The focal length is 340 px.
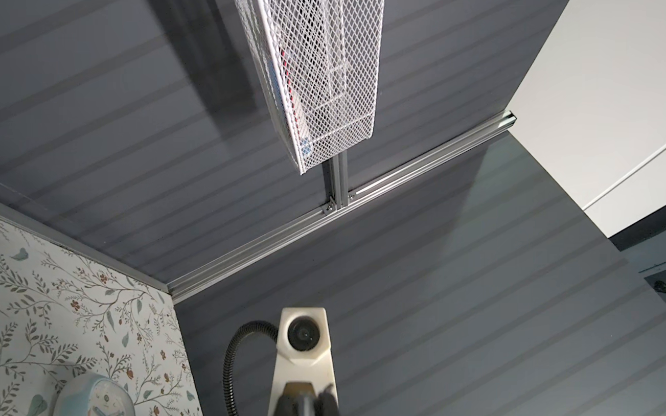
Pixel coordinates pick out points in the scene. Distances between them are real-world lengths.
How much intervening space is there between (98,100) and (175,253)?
39.3cm

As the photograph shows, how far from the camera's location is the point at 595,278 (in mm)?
775

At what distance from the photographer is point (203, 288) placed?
81.7 cm

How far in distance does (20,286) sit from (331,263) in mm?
583

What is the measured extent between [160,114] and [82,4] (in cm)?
14.4

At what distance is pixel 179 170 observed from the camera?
20.63 inches

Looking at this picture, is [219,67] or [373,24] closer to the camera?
[373,24]

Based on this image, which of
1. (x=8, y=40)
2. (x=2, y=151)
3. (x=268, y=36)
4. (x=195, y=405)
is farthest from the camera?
(x=195, y=405)

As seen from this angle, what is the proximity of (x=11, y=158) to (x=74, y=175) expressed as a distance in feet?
0.23

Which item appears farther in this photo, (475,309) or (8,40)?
(475,309)

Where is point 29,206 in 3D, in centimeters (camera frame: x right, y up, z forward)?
(-41.9, 0.2, 43.8)

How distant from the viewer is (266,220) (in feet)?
2.57

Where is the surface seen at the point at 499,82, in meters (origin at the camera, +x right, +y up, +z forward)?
(0.356, 0.254, 0.789)

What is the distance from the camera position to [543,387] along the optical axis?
69.7 cm

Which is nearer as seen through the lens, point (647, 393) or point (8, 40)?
point (8, 40)

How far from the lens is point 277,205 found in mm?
757

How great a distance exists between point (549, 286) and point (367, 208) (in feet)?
1.38

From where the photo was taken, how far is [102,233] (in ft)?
1.80

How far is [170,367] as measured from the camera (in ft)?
1.99

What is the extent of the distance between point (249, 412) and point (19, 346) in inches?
19.15

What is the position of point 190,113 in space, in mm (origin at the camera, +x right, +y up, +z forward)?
(-194, 119, 453)

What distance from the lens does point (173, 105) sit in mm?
431

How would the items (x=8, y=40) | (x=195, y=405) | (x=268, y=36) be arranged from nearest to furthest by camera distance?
(x=268, y=36)
(x=8, y=40)
(x=195, y=405)
